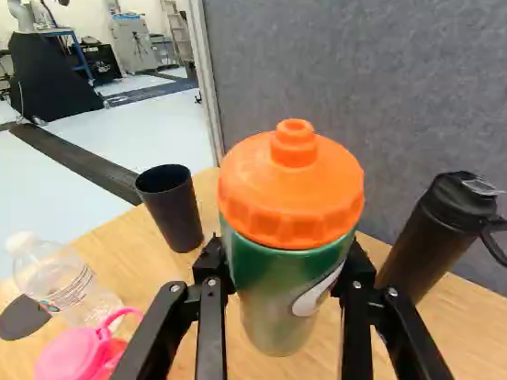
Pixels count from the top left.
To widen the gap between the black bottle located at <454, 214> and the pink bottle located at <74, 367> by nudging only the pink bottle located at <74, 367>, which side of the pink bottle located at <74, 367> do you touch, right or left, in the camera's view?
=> Right
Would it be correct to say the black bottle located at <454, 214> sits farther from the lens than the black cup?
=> No
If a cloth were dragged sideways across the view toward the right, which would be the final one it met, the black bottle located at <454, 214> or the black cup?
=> The black bottle
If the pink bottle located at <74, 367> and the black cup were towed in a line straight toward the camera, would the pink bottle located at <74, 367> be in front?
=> Yes
